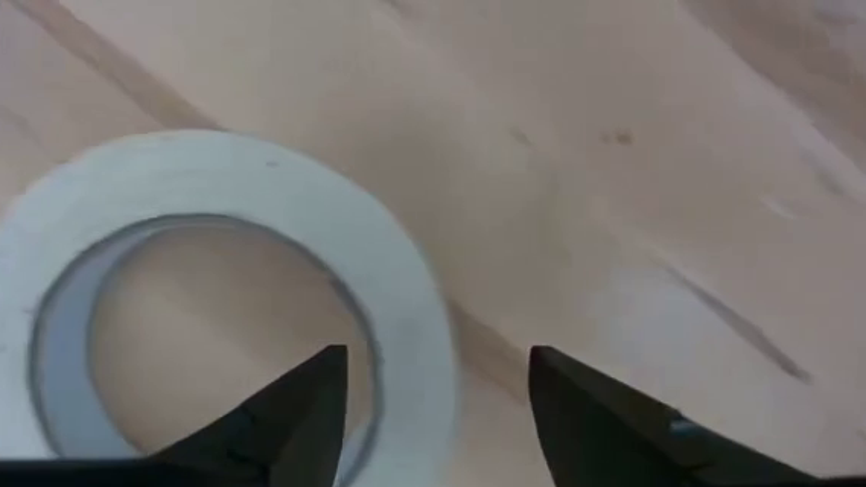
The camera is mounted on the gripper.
How far left or right should I steer the arm to line up with the white tape roll?
left by 6 cm
In its own camera frame, must the tool tip rise or drop to point straight at the white tape roll?
up
